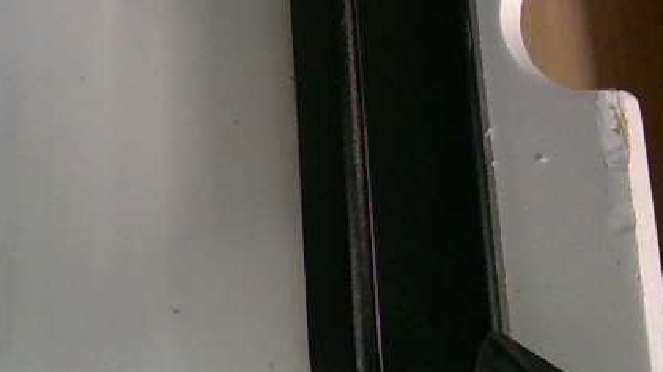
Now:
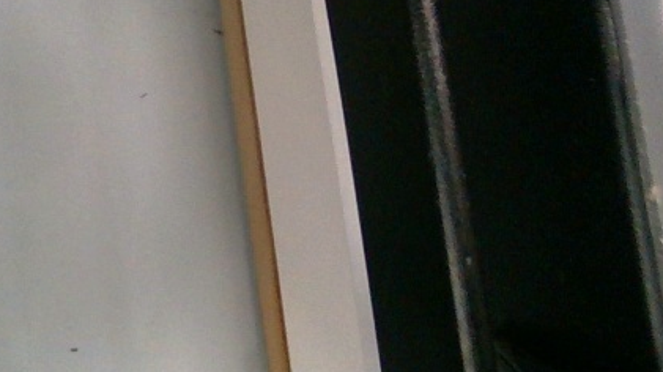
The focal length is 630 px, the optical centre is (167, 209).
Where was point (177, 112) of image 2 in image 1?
[270, 152]
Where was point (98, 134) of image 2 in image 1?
[213, 161]
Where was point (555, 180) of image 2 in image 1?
moved
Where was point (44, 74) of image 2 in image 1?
[179, 113]
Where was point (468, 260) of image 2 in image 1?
moved
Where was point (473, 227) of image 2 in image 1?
moved
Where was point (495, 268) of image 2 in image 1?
moved
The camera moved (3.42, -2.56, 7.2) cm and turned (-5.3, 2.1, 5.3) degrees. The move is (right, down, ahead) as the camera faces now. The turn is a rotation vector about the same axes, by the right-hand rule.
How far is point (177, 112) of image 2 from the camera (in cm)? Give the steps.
In image 1: (270, 152)
Lens distortion: small
Without the rotation = (270, 152) rotated by (5.3, -2.1, -5.3) degrees = (239, 85)
Parallax in x = 239 - 177 = 62 px
Pixels from centre = 239 - 167 = 72 px
Depth = (focal length * move right - pixels from centre * move ahead) / parallax = (630 * 3.42 - 72 * 7.2) / 62 = (2154.6 - 518.4) / 62 = 1636.2 / 62 = 26.4 cm
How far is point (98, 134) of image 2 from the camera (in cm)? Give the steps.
In image 1: (213, 161)
Lens distortion: small
Without the rotation = (213, 161) rotated by (5.3, -2.1, -5.3) degrees = (183, 99)
Parallax in x = 183 - 98 = 85 px
Pixels from centre = 183 - 167 = 16 px
Depth = (focal length * move right - pixels from centre * move ahead) / parallax = (630 * 3.42 - 16 * 7.2) / 85 = (2154.6 - 115.2) / 85 = 2039.4 / 85 = 24.0 cm
